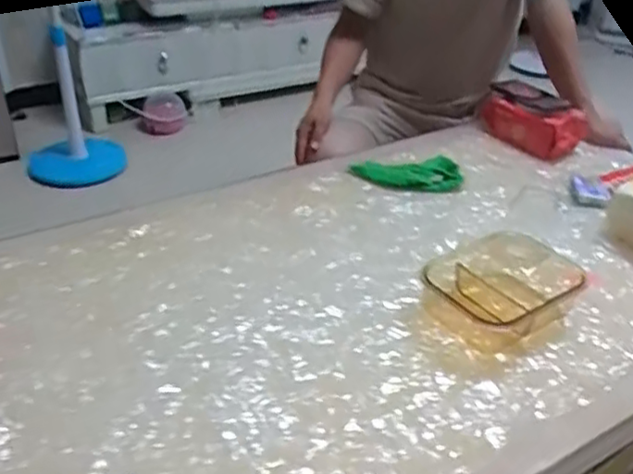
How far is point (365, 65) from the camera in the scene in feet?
5.055

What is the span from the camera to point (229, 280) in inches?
36.02

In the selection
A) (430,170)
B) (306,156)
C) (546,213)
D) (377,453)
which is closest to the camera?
(377,453)

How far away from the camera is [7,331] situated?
0.807 m

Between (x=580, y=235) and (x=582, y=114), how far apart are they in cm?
38.0

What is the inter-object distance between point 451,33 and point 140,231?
0.956 metres

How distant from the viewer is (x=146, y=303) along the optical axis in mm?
854

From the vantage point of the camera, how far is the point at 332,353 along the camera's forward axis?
0.805m

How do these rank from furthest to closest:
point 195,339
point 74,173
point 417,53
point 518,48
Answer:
point 518,48 → point 74,173 → point 417,53 → point 195,339

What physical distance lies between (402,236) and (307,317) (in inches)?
9.40

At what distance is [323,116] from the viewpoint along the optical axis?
139.5cm

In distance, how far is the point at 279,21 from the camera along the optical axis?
241.9 cm

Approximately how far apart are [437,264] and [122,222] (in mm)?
480

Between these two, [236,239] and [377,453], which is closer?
[377,453]

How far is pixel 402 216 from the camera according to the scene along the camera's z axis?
108.1 centimetres

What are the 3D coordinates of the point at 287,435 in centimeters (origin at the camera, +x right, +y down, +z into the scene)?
(-3.0, 20.7, 69.4)

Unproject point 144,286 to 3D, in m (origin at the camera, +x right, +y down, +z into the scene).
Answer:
(-0.226, 0.065, 0.875)

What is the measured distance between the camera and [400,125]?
1.562m

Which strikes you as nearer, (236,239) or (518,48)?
(236,239)

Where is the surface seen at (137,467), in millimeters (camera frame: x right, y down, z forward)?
(-177, 228, 658)

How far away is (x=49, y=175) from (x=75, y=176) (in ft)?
0.282

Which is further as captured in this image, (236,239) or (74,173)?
(74,173)

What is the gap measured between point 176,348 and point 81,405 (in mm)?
126
